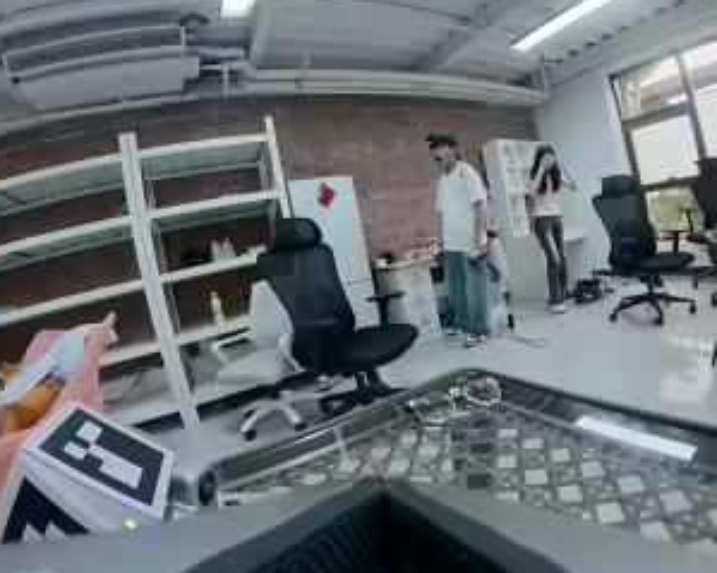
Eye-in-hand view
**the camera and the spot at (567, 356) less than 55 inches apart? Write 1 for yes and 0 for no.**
0

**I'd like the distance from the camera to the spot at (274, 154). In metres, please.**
2.301

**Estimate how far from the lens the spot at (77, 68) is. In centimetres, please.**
182.5

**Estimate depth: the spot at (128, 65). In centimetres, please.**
196.2

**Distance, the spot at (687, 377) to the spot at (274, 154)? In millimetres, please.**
2624

